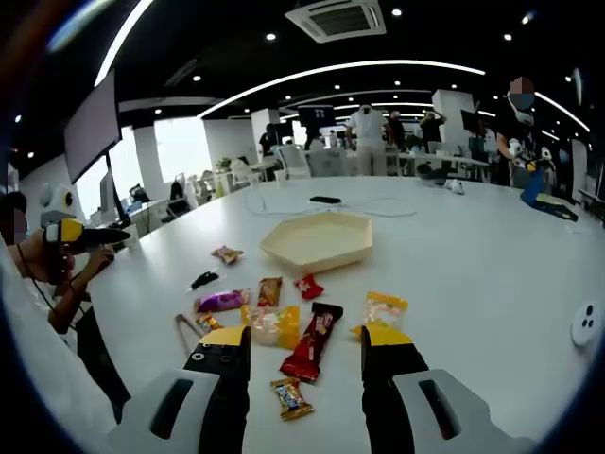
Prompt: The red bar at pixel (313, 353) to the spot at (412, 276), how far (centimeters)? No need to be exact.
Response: 18

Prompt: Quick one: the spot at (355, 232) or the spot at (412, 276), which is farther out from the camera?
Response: spot at (355, 232)

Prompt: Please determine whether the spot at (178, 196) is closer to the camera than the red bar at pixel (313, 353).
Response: no

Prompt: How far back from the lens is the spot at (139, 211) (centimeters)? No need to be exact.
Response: 158

